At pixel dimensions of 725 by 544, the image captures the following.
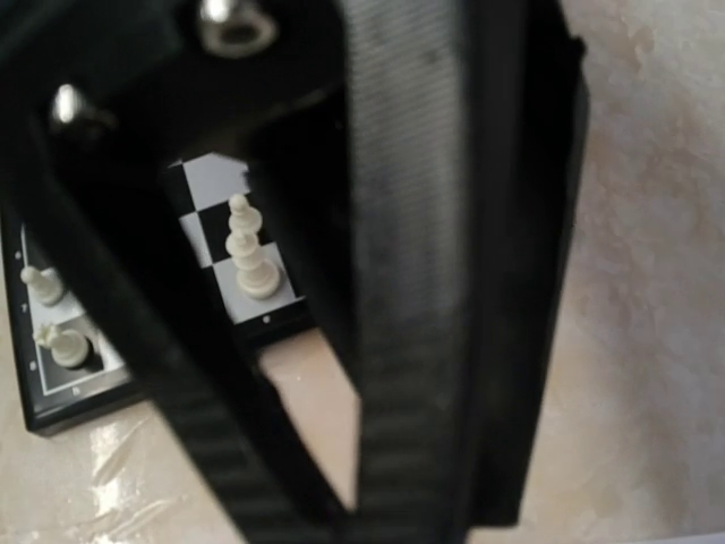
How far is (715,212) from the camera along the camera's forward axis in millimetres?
294

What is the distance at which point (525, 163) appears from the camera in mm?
86

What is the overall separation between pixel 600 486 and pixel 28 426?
0.264 m

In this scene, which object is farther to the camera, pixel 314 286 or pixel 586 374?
pixel 586 374

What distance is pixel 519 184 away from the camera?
0.087 meters

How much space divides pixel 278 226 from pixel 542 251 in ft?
0.156

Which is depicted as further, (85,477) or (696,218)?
(696,218)

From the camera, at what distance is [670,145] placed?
313mm

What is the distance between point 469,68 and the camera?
0.040 meters

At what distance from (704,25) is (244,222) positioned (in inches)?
13.73

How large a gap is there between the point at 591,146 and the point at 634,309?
3.91 inches

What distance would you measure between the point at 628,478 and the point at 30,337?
0.954 ft

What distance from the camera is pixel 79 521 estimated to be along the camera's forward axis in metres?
0.239

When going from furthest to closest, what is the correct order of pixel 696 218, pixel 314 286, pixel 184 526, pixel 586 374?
pixel 696 218, pixel 586 374, pixel 184 526, pixel 314 286

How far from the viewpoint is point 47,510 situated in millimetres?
241

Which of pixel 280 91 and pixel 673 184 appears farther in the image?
pixel 673 184

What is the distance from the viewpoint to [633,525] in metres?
0.232

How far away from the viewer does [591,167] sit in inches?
12.11

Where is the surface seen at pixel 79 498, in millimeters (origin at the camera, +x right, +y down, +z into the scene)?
(-129, 105, 244)

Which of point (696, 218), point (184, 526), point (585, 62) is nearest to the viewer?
point (184, 526)

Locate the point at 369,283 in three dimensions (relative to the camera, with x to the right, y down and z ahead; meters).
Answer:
(0.001, 0.001, 0.047)

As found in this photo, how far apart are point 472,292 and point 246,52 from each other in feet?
0.097

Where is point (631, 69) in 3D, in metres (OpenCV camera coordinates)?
(0.176, -0.130, 0.338)
